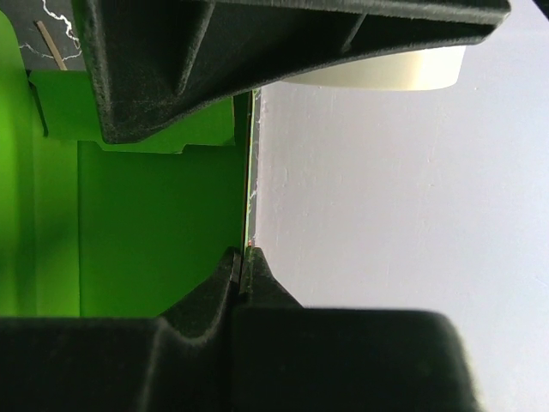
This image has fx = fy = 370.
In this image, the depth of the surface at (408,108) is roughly 23.9 inches.
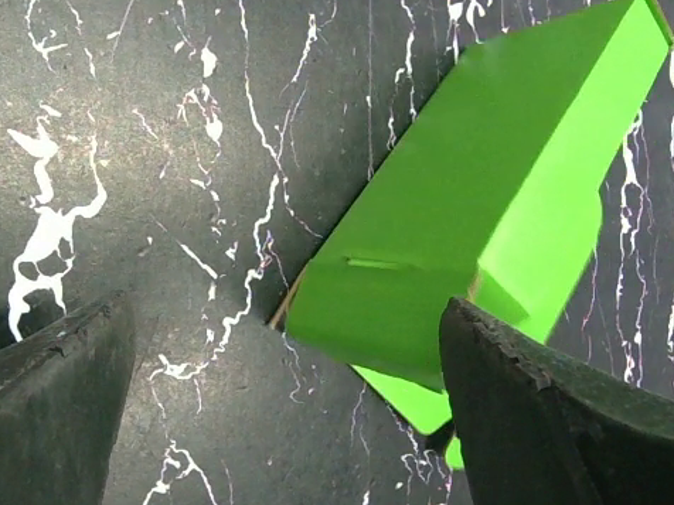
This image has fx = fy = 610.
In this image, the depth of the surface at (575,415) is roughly 3.2 inches.
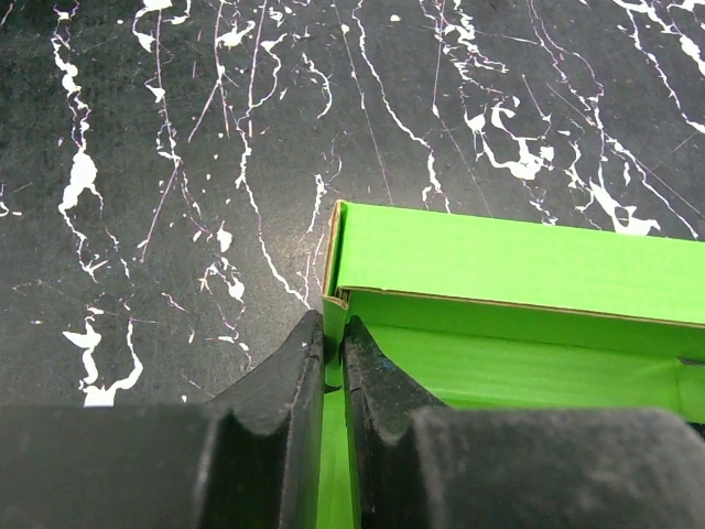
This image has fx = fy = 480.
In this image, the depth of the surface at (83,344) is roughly 6.6 inches.
